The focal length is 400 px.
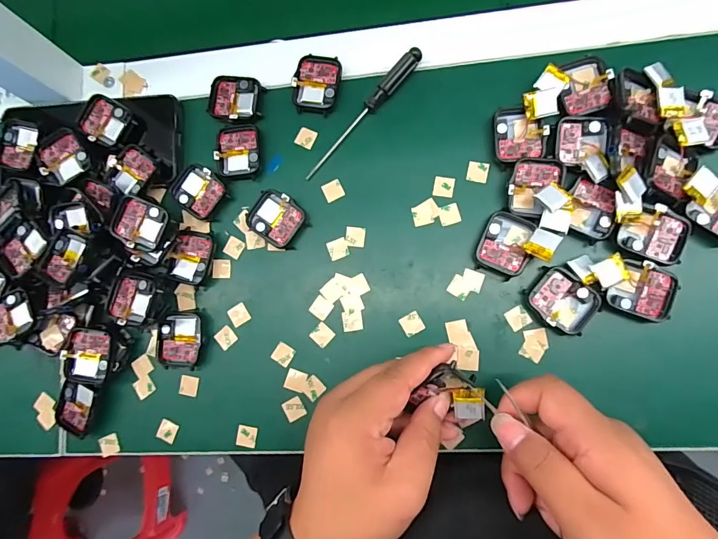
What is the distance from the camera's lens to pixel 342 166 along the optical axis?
0.328 m

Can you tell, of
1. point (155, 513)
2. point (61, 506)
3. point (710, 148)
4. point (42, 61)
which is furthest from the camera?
point (155, 513)

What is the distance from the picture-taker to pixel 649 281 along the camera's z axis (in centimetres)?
28.0

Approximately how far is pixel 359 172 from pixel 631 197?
0.641 feet

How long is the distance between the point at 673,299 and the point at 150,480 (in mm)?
1019

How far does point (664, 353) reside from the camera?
10.95 inches

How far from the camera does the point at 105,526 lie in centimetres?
106.5

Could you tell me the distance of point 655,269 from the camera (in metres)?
0.279

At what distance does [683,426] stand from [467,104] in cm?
27.7

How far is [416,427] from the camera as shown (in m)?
0.246

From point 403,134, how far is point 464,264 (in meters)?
0.116

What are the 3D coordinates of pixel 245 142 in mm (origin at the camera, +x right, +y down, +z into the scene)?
(-94, -105, 331)

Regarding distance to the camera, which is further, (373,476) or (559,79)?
(559,79)

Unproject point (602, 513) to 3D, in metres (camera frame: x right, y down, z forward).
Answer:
(0.118, 0.118, 0.194)

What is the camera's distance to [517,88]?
30.9cm

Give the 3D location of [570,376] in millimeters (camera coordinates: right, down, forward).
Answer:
(151, 77, 287)

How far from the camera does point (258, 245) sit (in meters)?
0.330

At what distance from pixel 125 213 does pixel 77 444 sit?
203mm

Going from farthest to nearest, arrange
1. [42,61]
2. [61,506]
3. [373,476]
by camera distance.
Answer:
[61,506]
[42,61]
[373,476]

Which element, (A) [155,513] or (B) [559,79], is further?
(A) [155,513]

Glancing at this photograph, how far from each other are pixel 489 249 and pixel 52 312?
34.3 cm

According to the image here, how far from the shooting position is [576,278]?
0.288 meters
